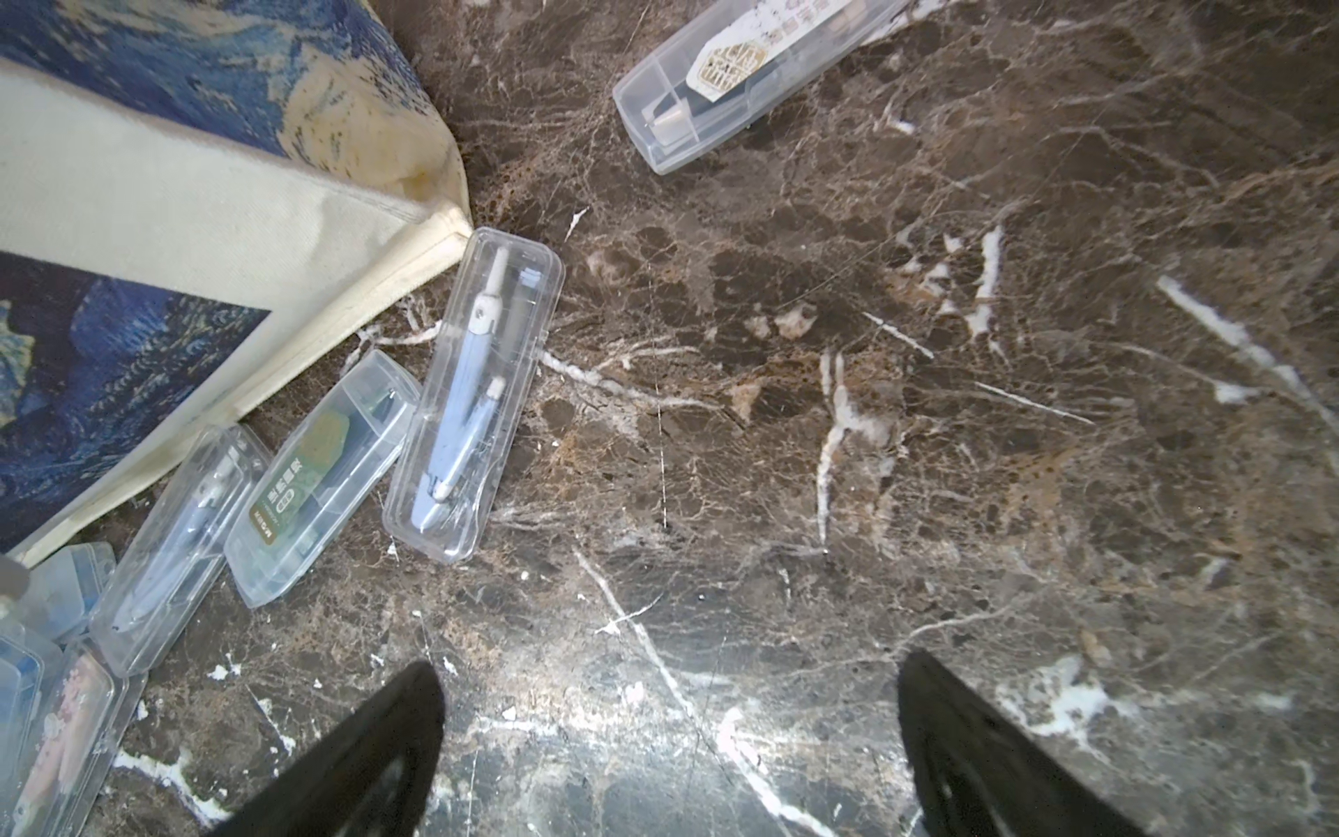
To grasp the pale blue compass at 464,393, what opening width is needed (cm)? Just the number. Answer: 4.7
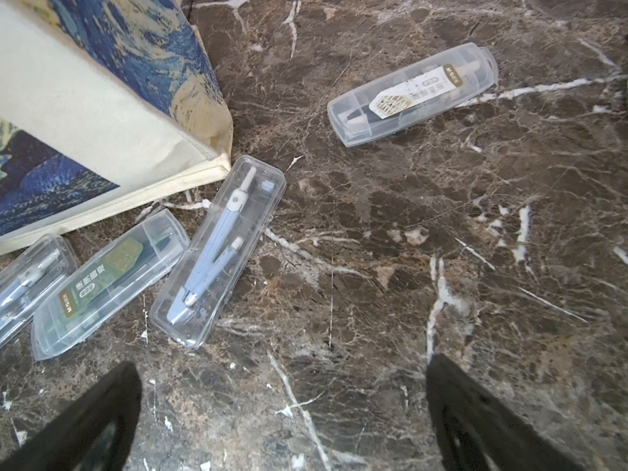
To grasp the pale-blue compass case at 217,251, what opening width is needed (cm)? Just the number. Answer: 4.7
